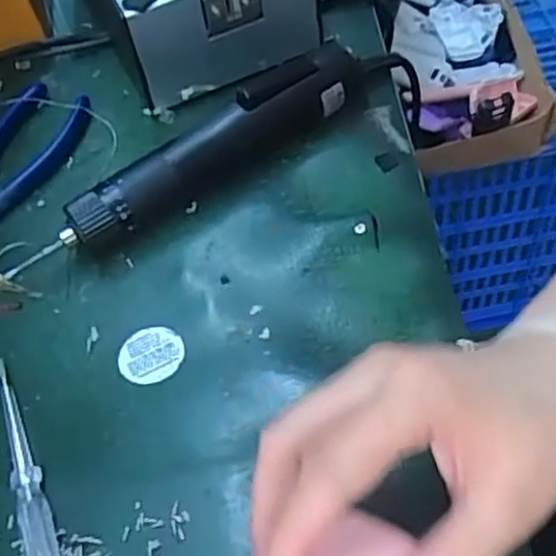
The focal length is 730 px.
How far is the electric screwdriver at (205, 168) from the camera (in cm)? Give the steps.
Edges: (7, 272), (360, 59)
Physical span parallel to the image plane ≈ 24.2 cm
Span in pixels = √((360 - 7)² + (272 - 59)²) = 412 px
Distance from the camera = focal length × physical span / span in pixels = 730 × 24.2 / 412 = 42.9 cm
